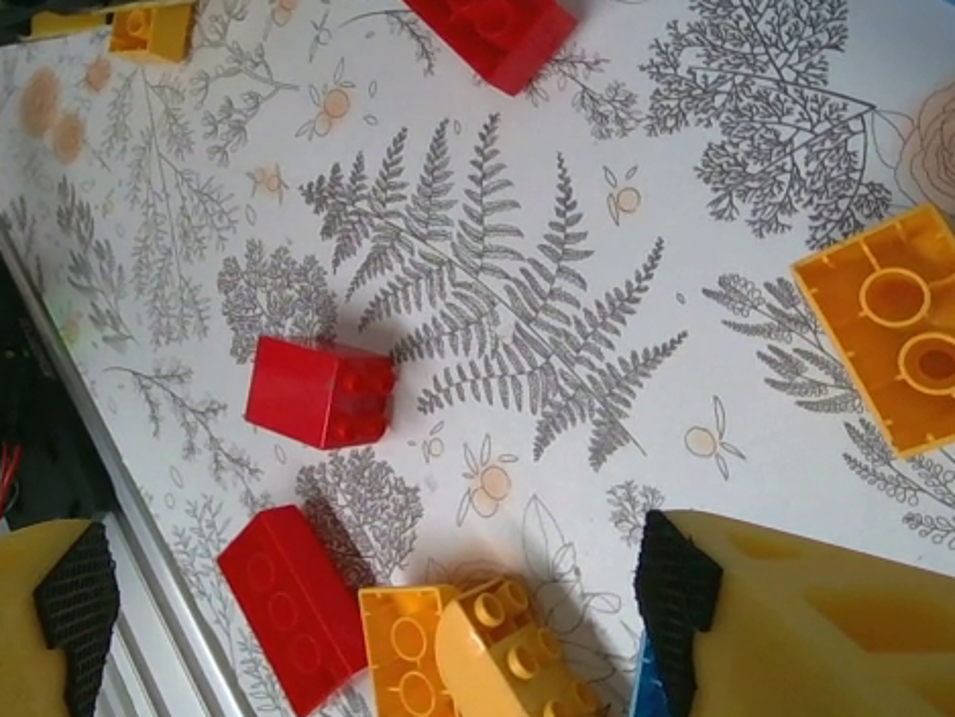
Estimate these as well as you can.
If you traced a finger across the picture starting from its left side, would it hit the orange lego at (919, 326) after the red frame lego at (479, 5)?
Yes
From the camera's view, which side of the orange lego at (919, 326) faces away from the red frame lego at (479, 5), left or right, so a sideways reach there won't hit the red frame lego at (479, 5)?
Right
Tearing strips off a print of this image starting at its bottom, which of the red frame lego at (479, 5) or the orange lego at (919, 326) is torn away first?
The orange lego
If a depth cutoff kept only the closer of the orange lego at (919, 326) and the red frame lego at (479, 5), would the orange lego at (919, 326) be kept?
Yes
